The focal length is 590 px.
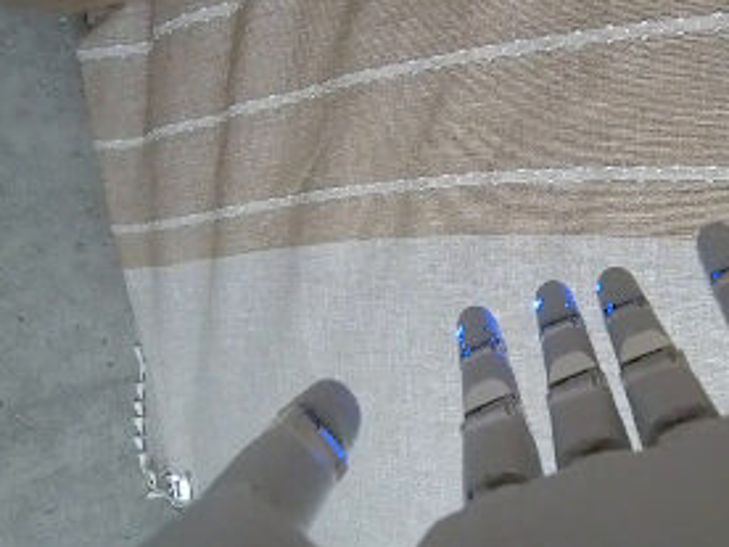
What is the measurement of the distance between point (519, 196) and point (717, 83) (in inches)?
8.02

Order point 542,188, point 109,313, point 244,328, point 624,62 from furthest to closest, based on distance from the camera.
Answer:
point 109,313 → point 244,328 → point 542,188 → point 624,62

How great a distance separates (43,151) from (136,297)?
211mm

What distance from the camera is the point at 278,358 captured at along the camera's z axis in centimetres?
85.4

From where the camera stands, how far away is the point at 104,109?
3.166 feet

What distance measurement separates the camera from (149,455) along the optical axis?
42.78 inches

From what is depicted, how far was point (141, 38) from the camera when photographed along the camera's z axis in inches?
35.12

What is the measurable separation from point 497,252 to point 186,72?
47.6 centimetres

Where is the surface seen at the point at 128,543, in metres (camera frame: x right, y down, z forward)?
(-0.360, 0.403, 1.069)

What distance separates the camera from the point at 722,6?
0.415 meters

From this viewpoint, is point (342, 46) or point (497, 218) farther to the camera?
point (342, 46)

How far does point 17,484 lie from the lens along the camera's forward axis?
0.952m

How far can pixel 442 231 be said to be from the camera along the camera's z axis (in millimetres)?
636

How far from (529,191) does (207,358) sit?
57.9 cm

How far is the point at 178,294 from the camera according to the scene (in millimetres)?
958

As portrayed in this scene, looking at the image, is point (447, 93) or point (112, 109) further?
point (112, 109)

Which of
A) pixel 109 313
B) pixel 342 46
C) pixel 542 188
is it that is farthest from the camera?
pixel 109 313

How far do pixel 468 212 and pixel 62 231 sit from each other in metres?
0.639

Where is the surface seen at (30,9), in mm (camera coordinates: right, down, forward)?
(-411, -314, 947)

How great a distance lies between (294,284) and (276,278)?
3.3 centimetres

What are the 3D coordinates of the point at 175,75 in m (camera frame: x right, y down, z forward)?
(-0.221, -0.228, 0.860)

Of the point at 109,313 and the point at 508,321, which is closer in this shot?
the point at 508,321

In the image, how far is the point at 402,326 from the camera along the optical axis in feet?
2.289
